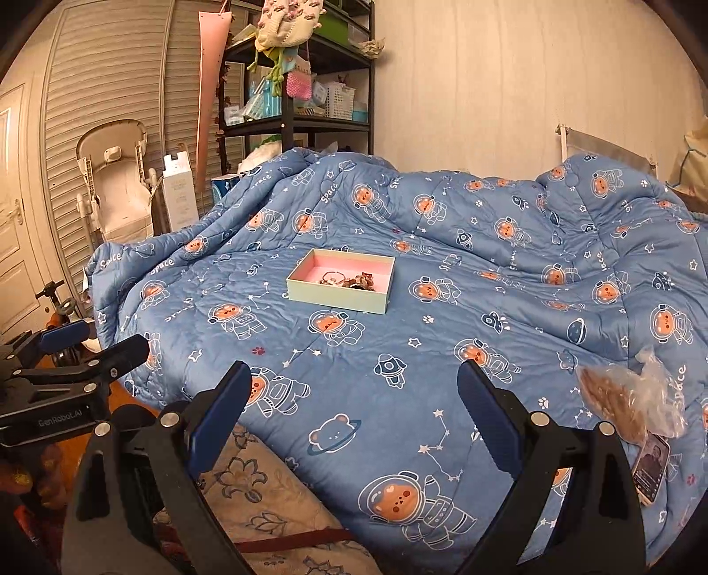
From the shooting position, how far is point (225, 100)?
1043 mm

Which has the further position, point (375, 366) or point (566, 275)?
point (566, 275)

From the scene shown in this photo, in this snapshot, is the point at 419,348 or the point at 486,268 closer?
the point at 419,348

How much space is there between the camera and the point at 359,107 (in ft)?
4.623

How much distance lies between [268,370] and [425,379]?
226 mm

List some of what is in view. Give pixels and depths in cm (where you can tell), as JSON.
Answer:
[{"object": "small phone", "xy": [651, 464]}, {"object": "beige floral blanket", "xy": [248, 482], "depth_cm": 20.8}]

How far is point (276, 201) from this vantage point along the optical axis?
0.739m

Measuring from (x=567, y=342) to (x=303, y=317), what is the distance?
0.517 m

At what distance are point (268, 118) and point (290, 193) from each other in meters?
0.515

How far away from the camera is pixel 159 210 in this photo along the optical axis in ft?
4.294

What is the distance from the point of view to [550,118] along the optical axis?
961 mm

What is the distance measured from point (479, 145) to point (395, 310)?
1.284 meters

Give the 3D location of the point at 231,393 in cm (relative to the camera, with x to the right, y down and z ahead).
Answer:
(-4.6, 4.1, 9.0)

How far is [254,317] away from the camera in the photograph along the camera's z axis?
48.2 cm

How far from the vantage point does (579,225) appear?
606 mm

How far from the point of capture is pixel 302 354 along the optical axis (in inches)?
16.05

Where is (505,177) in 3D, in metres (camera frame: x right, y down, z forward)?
(0.852, -0.607, 1.268)
